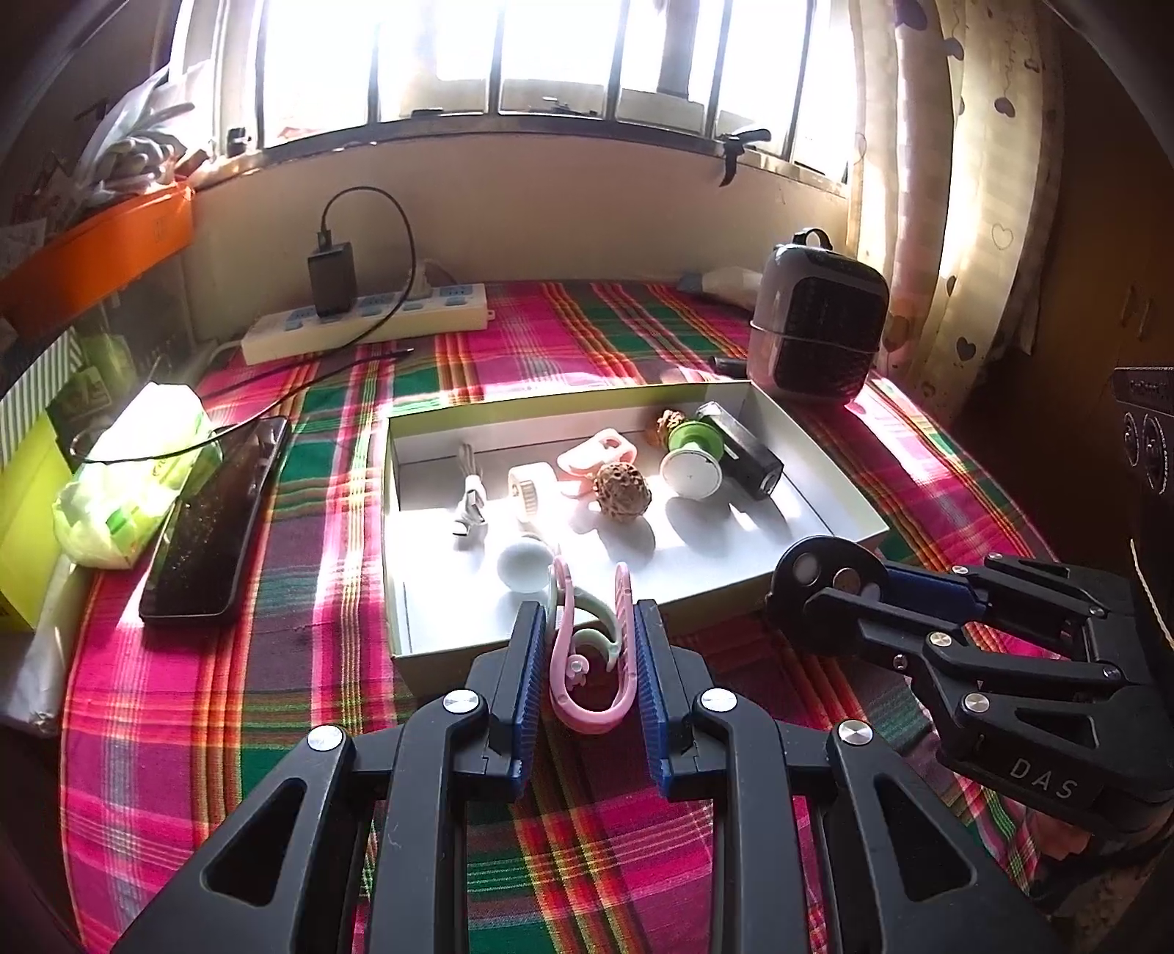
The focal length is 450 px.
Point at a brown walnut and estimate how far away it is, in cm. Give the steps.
Position in the image: (621, 491)
Endpoints: (608, 463), (634, 518)
Size in the image = √((634 − 608)² + (518 − 463)²) = 61 px
Physical size ≈ 3.0 cm
Distance = focal length × physical size ÷ size in the image = 450 × 3.0 ÷ 61 = 22.1 cm
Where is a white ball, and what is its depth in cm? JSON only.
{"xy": [524, 564], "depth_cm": 18.8}
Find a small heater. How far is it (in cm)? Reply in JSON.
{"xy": [819, 322], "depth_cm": 29.5}
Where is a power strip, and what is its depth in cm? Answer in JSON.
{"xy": [366, 322], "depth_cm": 36.1}
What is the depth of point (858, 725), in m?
0.06
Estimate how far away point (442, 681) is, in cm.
15.3
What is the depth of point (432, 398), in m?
0.31
